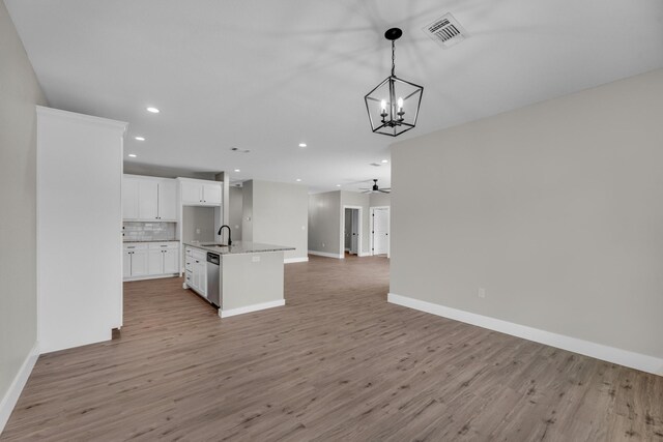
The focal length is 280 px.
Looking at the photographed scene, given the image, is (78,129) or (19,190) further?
(78,129)

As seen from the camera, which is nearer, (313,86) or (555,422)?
(555,422)

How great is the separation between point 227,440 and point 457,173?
12.8ft

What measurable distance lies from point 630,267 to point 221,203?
787 cm

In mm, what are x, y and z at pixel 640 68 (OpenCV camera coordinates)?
(2794, -1376, 2566)

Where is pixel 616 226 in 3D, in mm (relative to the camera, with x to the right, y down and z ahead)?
(2802, 51, 2789)

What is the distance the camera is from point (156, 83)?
9.46 ft

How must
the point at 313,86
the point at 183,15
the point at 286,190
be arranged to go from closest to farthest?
the point at 183,15, the point at 313,86, the point at 286,190

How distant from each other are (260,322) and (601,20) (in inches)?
172

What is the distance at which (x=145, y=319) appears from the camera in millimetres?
3936

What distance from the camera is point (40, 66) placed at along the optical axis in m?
2.60

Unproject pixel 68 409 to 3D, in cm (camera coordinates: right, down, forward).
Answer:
(-188, 135, 204)

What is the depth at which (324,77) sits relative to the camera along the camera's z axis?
9.05 ft

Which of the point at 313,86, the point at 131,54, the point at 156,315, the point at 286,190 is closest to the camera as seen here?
the point at 131,54

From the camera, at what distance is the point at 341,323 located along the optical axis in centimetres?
382

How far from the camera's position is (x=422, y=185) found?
175 inches

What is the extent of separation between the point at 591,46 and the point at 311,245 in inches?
428

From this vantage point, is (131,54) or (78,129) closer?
(131,54)

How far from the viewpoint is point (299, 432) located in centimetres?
183

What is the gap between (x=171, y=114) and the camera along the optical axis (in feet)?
12.0

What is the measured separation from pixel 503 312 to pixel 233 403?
3214 millimetres

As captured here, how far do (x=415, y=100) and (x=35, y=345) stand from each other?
463cm

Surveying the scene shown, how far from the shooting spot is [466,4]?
182 centimetres
